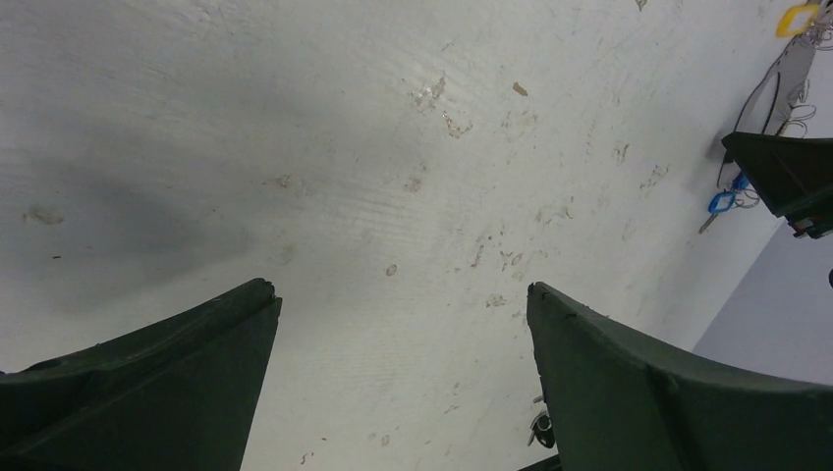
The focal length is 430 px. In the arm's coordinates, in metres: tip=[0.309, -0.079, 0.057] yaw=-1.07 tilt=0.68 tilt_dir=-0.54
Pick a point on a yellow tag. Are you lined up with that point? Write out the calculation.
Yellow tag: at (794, 26)
Where the gripper would land if it went straight down: (335, 227)
Error right in the image: about 0.422 m
Error up in the image: about 0.059 m
Image right, in the arm's axes = (cos(yaw), sin(yaw)) = (cos(-1.07), sin(-1.07)) = (0.480, -0.877)
Image up, in the arm's axes = (-sin(yaw), cos(yaw)) = (0.877, 0.480)
Move = error right * image right + error up * image up = 0.422 * (0.480, -0.877) + 0.059 * (0.877, 0.480) = (0.254, -0.342) m
Target = tip + move = (0.309, -0.079) + (0.254, -0.342) = (0.563, -0.421) m
Length of the move = sqrt(0.254^2 + (-0.342)^2) = 0.426 m
Lined up (within 0.02 m)? 0.426 >= 0.02, so no
